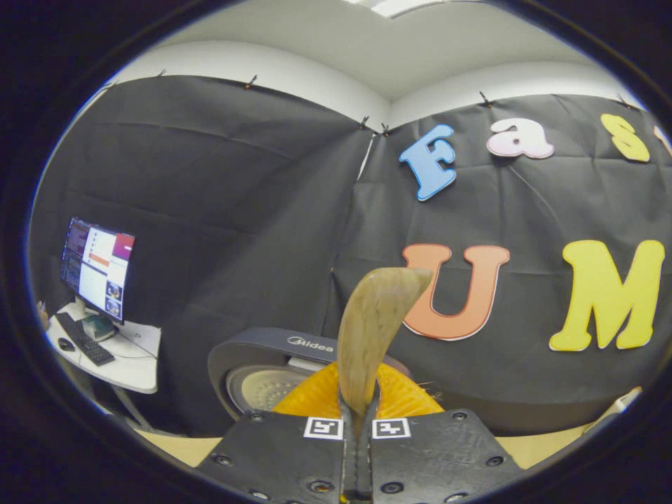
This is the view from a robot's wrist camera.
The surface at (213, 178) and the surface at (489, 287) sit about 122.9 centimeters from each other.
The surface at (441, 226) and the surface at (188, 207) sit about 110.3 centimeters from each other.
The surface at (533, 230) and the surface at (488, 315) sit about 29.5 centimeters from each other.
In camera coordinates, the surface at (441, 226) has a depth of 70.8 centimeters.
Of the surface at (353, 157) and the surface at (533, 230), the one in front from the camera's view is the surface at (533, 230).
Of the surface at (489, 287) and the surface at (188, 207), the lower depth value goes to the surface at (489, 287).
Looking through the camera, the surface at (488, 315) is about 47.9 centimeters away.
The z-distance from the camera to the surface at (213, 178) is 97.2 centimeters.
